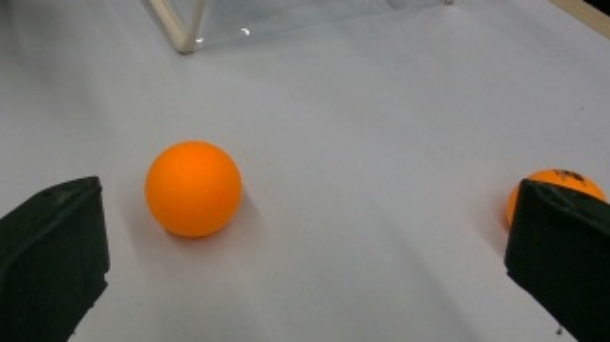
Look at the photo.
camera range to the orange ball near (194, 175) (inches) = 6.2
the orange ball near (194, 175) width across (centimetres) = 3.8
